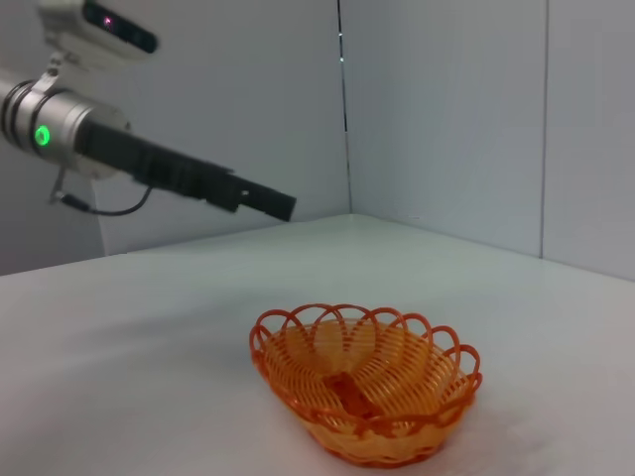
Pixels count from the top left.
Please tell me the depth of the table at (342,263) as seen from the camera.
Depth: 725 mm.
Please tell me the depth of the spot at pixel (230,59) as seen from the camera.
Depth: 890 mm.
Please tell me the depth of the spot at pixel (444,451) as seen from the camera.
Depth: 336 mm.
